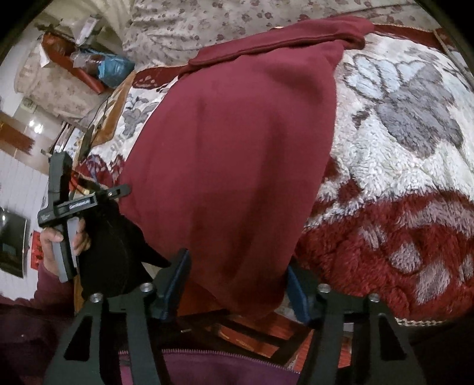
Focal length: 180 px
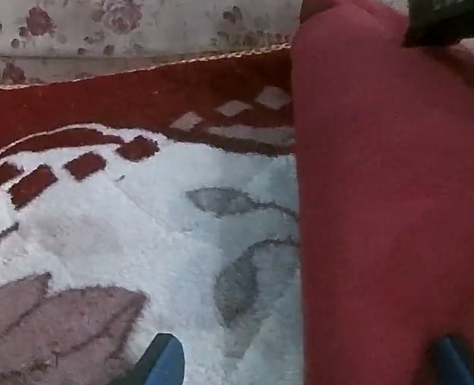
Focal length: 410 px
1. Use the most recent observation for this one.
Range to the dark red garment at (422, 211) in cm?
11.8 cm
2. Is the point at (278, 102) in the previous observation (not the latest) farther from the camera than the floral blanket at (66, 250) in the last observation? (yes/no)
No
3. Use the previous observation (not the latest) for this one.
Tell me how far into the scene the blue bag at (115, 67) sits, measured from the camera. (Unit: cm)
70.8 cm
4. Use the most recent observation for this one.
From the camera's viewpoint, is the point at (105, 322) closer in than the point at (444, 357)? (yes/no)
No
